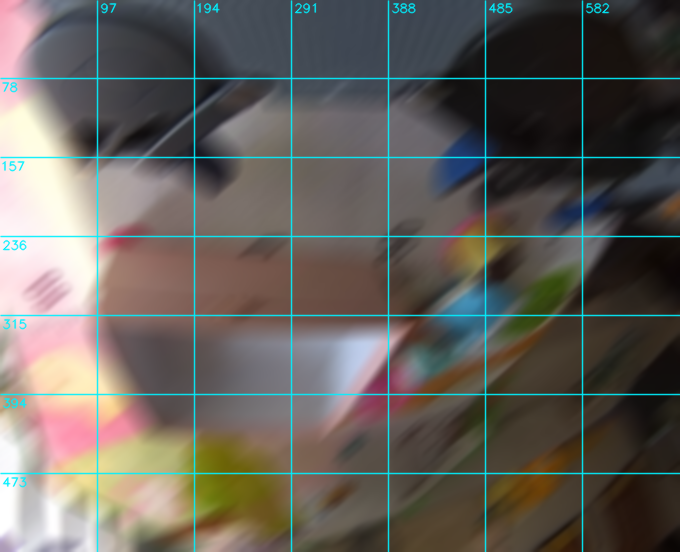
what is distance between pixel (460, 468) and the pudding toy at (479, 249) Roughly 124.5 cm
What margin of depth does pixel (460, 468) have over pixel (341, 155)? Roughly 85.5 cm
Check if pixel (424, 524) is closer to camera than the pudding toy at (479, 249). Nope
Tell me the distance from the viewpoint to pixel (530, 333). Roughly 42.9 cm
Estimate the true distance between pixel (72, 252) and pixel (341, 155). Roughly 21.1 cm
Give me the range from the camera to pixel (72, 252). Roughly 17.8 cm
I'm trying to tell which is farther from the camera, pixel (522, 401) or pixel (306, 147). Pixel (522, 401)
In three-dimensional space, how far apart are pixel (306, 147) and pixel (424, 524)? Roughly 135.2 cm
